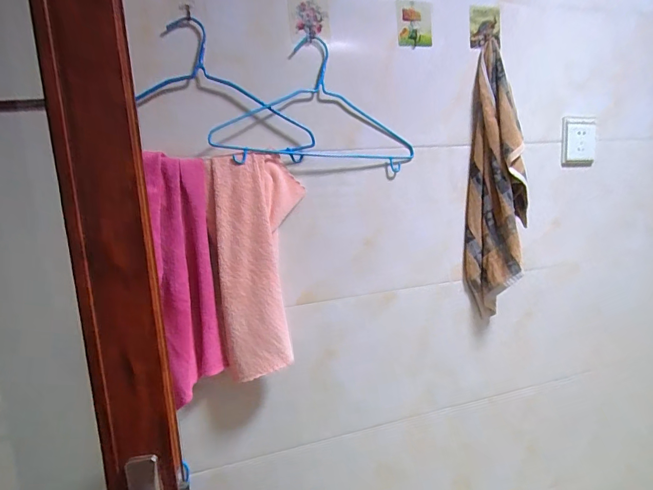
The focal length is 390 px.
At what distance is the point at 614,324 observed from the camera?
1083 millimetres

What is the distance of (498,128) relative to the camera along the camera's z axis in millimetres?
813

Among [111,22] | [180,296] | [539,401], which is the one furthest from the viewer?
[539,401]

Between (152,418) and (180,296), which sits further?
(180,296)

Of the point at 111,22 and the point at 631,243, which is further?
the point at 631,243

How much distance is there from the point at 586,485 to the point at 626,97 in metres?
0.999

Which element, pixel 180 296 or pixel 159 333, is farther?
pixel 180 296

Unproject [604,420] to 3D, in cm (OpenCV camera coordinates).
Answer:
(77.2, 48.8, 108.5)

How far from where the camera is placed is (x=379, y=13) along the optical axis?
0.762 m

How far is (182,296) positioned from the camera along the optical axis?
65.3 centimetres

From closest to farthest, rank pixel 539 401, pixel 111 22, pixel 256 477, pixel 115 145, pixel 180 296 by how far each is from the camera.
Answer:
pixel 111 22 < pixel 115 145 < pixel 180 296 < pixel 256 477 < pixel 539 401

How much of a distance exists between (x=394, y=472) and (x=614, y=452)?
2.364 ft

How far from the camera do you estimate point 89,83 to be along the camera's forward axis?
41.5 centimetres

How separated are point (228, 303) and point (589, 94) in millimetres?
947

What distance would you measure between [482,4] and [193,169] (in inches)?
26.87

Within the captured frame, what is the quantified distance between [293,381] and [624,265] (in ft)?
3.058

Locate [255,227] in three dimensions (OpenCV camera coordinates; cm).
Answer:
(-12.1, -3.0, 66.8)

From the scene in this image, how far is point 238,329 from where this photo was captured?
680mm

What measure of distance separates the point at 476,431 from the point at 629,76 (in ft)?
3.037

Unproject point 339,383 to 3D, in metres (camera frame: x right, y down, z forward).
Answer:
(0.027, 0.296, 0.837)

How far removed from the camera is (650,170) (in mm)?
1004

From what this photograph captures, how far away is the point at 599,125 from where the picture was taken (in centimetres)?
93.2

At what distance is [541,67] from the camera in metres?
0.903
